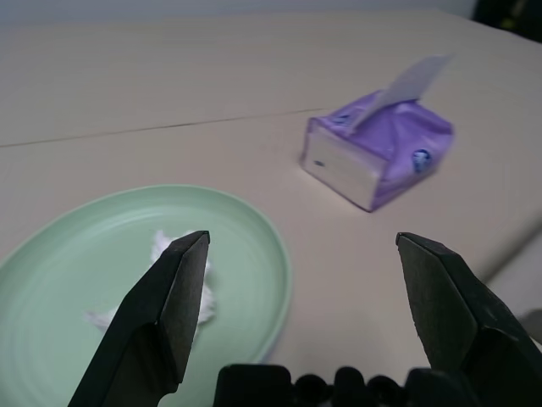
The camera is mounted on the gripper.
greater camera distance (the point at [483, 364], the point at [113, 13]) ... the point at [113, 13]
the point at [113, 13] distance from the point at [535, 169] ... 99.9 centimeters
camera depth of the point at [395, 307] ... 23.0 centimeters
the point at [535, 169] range from camera ... 36.3 centimeters
